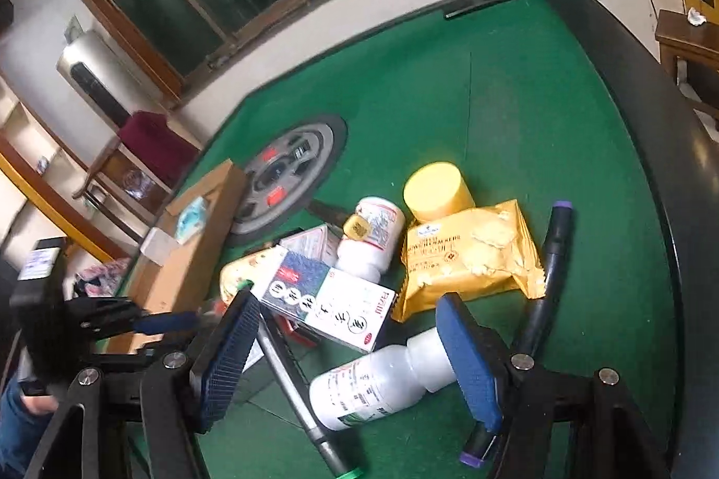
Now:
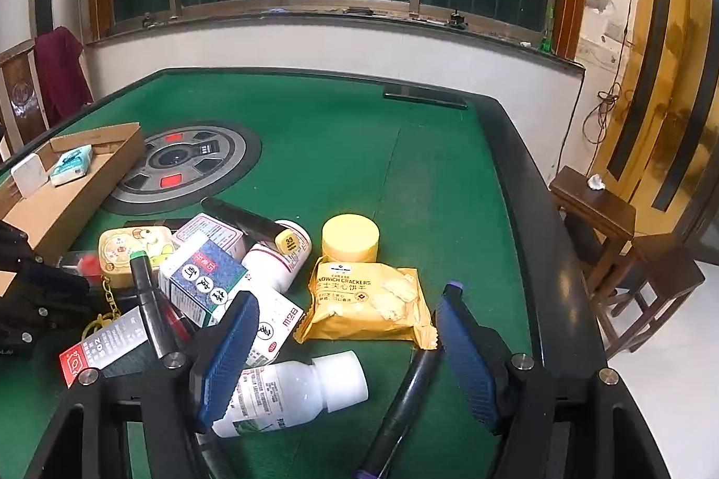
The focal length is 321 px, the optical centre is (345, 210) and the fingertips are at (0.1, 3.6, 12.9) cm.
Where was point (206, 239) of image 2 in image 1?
[286, 252]
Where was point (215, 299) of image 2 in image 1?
[305, 307]
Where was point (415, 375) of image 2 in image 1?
[526, 329]
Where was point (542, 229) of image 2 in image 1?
[652, 100]
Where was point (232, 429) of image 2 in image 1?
[340, 423]
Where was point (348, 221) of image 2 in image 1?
[426, 175]
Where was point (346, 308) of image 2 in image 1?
[435, 275]
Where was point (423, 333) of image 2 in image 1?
[529, 279]
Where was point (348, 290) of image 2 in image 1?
[436, 253]
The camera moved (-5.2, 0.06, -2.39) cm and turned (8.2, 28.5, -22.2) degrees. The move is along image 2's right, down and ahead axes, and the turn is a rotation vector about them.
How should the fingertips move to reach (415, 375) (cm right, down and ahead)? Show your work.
Same point in image 1: (526, 329)
Lens distortion: significant, but it mostly cancels in the depth
Corrected for the turn = (526, 329) rotated by (-8.2, -28.5, 22.2) degrees = (297, 398)
Parallax in x = 297 - 415 = -118 px
Pixels from centre = 297 - 345 = -48 px
Depth = (focal length · move right - pixels from centre · move ahead) / parallax = (321 · (-5.2) - (-48) · (-2.39)) / (-118) = (-1669.2 - 114.72) / (-118) = -1783.92 / (-118) = 15.1 cm
Right of the camera ≈ 3.7 cm
Down from the camera ≈ 8.7 cm
Offset = (right, down, depth) - fingertips = (3.7, 8.7, 15.1) - (0.1, 3.6, 12.9) = (3.6, 5.1, 2.2) cm
Between the fingers? no
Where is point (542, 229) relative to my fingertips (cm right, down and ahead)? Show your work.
Same point in image 1: (652, 100)
Lens distortion: too large to triangulate
Depth ≈ 27.4 cm
Right of the camera ≈ 19.6 cm
Down from the camera ≈ 1.9 cm
Offset = (right, down, depth) - fingertips = (19.6, 1.9, 27.4) - (0.1, 3.6, 12.9) = (19.5, -1.7, 14.5) cm
Between the fingers? no
